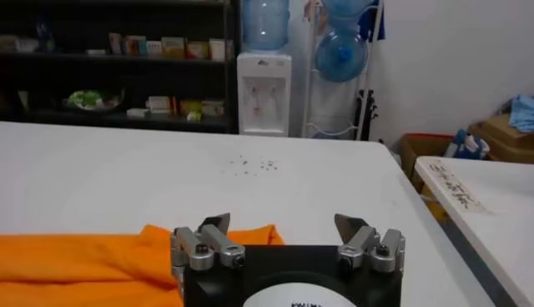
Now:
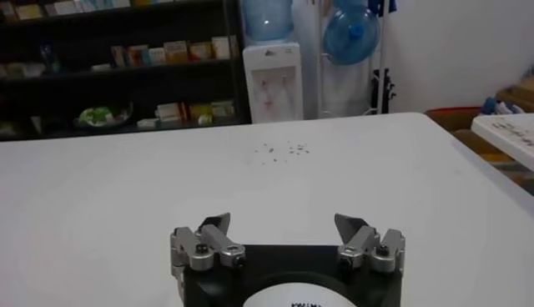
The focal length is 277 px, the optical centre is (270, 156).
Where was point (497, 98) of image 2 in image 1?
[469, 130]
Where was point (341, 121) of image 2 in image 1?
[312, 142]
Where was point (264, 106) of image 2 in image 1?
[252, 111]
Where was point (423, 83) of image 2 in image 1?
[404, 108]
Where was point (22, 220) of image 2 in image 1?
[14, 203]
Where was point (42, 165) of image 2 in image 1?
[33, 151]
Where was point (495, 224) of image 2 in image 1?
[407, 250]
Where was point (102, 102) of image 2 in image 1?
[93, 86]
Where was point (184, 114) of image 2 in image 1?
[174, 109]
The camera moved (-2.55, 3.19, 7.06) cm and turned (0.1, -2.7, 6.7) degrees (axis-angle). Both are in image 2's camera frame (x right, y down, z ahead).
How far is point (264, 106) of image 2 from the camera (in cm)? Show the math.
Match in image 1: (252, 111)
Lens distortion: small
With the camera's turn undone = (252, 111) rotated by (-0.1, 2.7, -6.7) degrees = (260, 113)
Parallax in y = 113 - 106 = 7 px, too small to triangulate
Depth by eye: about 153.6 cm
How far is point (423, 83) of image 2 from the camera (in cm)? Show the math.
Match in image 1: (404, 108)
Lens distortion: small
With the camera's turn undone = (404, 108) rotated by (-0.1, 2.7, -6.7) degrees = (414, 91)
Parallax in x = 414 - 423 = -9 px, too small to triangulate
Depth by eye: about 175.8 cm
